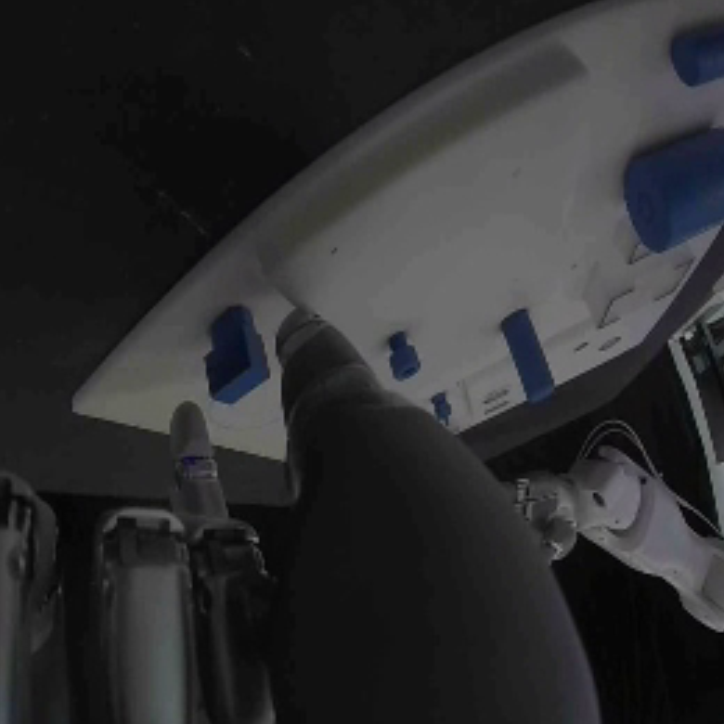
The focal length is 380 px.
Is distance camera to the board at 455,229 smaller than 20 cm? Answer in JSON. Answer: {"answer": true}
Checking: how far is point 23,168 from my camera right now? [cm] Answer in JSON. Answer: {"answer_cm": 7.0}
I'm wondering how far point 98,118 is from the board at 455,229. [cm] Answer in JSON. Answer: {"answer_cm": 11.2}
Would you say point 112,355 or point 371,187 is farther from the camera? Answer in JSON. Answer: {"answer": "point 112,355"}
